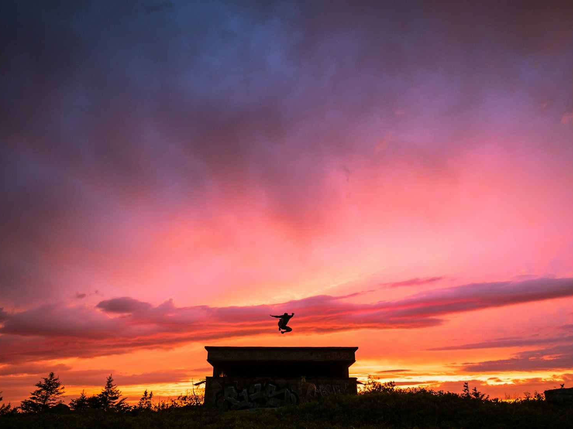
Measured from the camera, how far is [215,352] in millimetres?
30105

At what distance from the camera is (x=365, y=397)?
24.9 meters

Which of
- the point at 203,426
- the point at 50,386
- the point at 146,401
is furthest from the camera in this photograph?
the point at 50,386

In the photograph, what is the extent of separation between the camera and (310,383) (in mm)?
28715

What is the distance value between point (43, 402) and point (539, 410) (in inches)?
2732

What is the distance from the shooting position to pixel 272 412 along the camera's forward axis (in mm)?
24514

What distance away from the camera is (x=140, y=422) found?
21.9 metres

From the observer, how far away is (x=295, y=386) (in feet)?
95.3

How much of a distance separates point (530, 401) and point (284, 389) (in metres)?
18.0

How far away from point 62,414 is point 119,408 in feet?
17.6

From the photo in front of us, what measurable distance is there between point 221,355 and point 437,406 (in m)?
17.1

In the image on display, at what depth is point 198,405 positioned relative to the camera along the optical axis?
29.7m

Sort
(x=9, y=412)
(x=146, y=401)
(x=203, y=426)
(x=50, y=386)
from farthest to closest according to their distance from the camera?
(x=50, y=386), (x=146, y=401), (x=9, y=412), (x=203, y=426)

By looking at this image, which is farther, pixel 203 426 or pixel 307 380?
pixel 307 380

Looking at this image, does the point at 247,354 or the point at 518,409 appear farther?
the point at 247,354

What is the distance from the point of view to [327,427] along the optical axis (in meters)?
20.0

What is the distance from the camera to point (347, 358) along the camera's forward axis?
2978cm

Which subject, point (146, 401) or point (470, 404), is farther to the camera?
point (146, 401)

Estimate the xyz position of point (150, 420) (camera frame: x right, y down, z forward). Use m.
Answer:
(-8.74, 13.51, 22.45)

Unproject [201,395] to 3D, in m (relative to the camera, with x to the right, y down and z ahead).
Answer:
(-7.44, 16.28, 30.76)

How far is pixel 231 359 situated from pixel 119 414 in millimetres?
8940

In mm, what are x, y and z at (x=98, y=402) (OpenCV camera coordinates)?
(-29218, 30081, 54648)

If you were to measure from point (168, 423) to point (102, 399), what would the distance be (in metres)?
44.0
